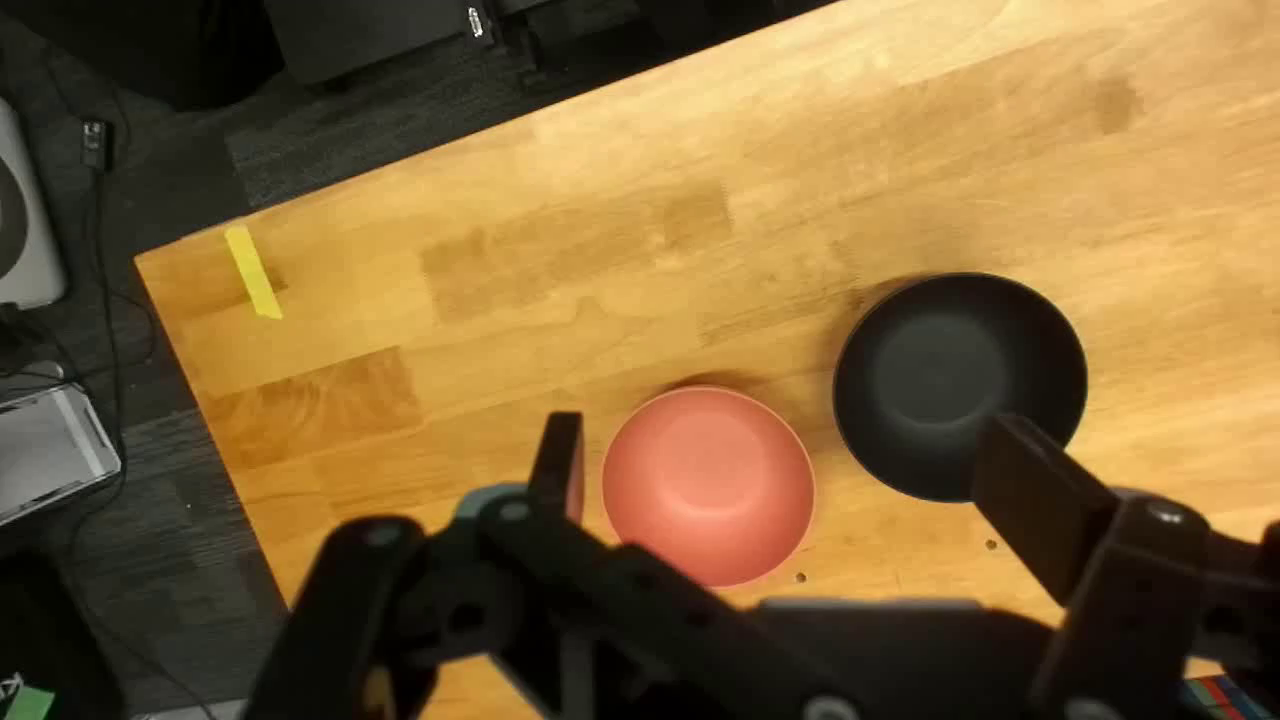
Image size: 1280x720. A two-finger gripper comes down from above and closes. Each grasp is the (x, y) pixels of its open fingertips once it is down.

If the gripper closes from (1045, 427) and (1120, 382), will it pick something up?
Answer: No

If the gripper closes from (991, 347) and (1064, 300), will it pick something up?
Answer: Yes

